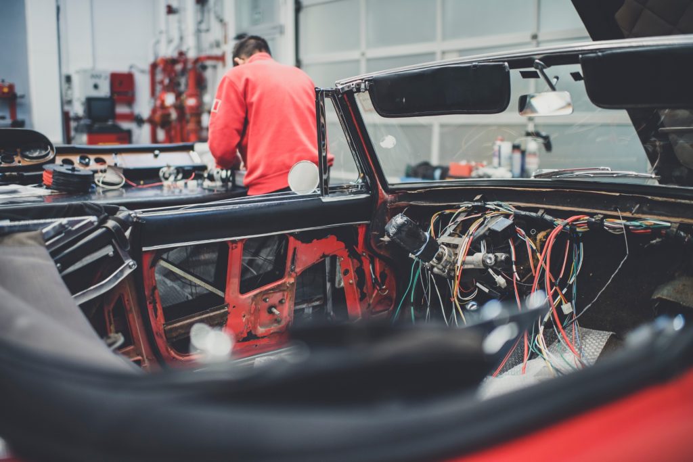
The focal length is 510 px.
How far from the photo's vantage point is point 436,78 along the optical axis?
2.05m

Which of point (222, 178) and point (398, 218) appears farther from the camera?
point (222, 178)

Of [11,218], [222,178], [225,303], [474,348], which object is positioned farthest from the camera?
[222,178]

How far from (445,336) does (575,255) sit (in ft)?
5.36

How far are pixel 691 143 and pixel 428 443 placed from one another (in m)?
1.98

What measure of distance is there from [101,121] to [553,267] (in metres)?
9.46

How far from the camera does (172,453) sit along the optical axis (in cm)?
60

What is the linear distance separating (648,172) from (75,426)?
2346mm

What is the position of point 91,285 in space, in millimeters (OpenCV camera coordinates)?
(-823, 177, 1640)

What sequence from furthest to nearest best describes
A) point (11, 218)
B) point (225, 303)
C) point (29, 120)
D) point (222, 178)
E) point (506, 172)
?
point (29, 120), point (506, 172), point (222, 178), point (225, 303), point (11, 218)

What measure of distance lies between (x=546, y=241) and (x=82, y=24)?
10595 mm

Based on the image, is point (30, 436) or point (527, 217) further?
point (527, 217)

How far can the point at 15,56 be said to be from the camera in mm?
9492

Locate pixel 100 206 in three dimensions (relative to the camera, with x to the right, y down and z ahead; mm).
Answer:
(-864, -86, 1781)

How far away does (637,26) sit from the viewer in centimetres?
245

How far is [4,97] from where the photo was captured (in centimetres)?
873

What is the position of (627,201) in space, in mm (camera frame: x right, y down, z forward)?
(1152, -122, 2078)

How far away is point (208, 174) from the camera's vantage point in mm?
4004

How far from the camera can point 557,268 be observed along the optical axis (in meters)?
2.26

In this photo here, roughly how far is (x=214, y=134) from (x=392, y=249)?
144 cm

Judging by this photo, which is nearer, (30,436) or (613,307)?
(30,436)

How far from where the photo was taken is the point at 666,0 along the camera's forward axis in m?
2.29

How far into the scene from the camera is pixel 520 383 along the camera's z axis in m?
2.00
